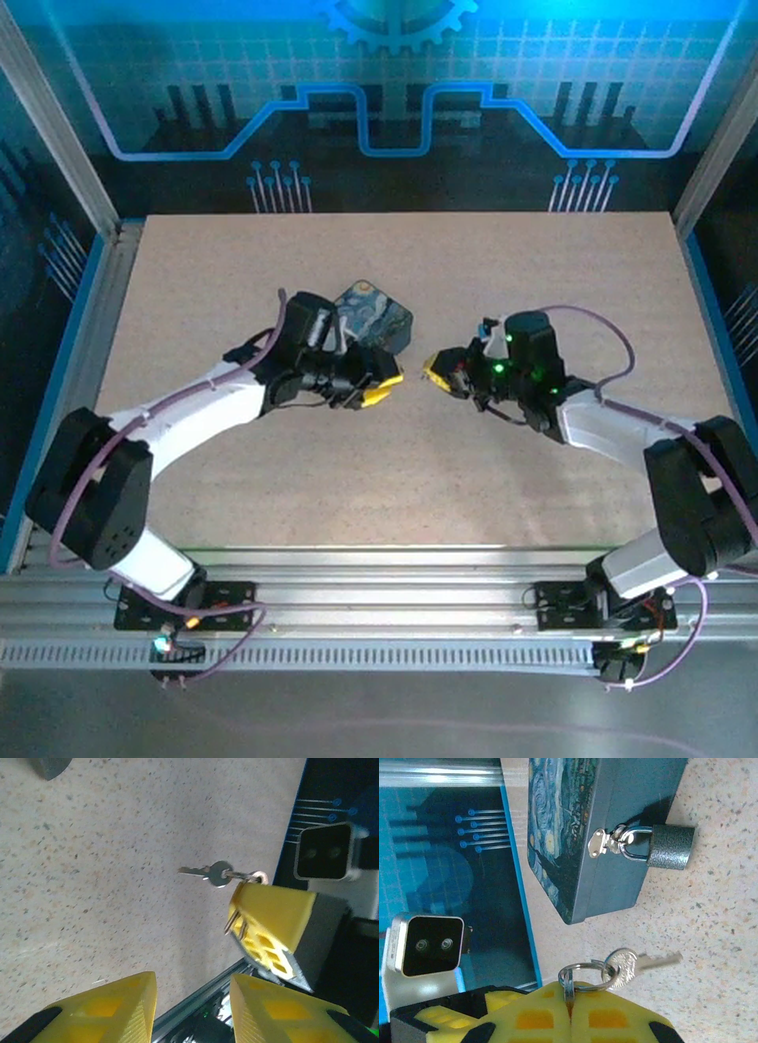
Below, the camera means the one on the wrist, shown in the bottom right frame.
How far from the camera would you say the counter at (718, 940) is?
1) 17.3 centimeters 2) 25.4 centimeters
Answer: 1
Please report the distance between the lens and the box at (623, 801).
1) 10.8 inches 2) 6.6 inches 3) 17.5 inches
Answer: 2
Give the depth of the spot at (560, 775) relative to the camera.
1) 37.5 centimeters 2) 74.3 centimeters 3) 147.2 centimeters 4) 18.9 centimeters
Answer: 4
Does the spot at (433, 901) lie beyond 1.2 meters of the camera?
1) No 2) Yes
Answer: 1
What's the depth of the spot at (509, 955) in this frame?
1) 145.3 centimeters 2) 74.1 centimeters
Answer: 2
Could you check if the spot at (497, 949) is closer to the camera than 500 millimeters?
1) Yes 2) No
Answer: 2
